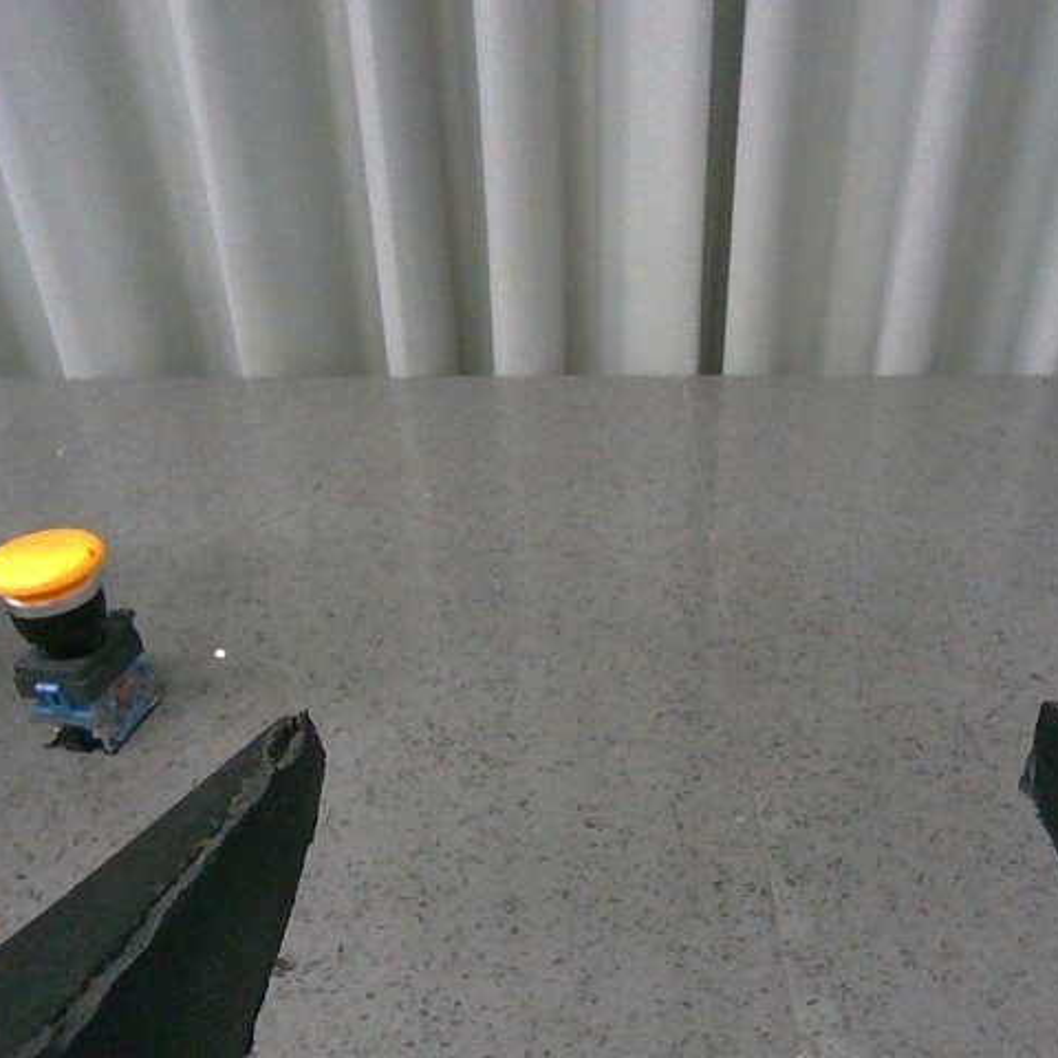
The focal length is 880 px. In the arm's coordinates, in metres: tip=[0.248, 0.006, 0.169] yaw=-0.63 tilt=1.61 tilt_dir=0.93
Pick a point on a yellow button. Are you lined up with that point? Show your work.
Yellow button: at (60, 640)
Where the gripper would land, going straight down: below the picture
Gap right in the picture ≈ -0.189 m
Gap up in the picture ≈ 0.171 m
Picture right, in the arm's axes = (cos(yaw), sin(yaw)) = (cos(-0.63), sin(-0.63)) = (0.808, -0.589)
Picture up, in the arm's axes = (-sin(yaw), cos(yaw)) = (0.589, 0.808)
Move = gap right × picture right + gap up × picture up = -0.189 × (0.808, -0.589) + 0.171 × (0.589, 0.808) = (-0.052, 0.249) m
Target = tip + move = (0.248, 0.006) + (-0.052, 0.249) = (0.196, 0.255) m
Length of the move = √((-0.052)² + 0.249²) = 0.254 m
Lined up (within 0.02 m)? 0.254 ≥ 0.02, so no
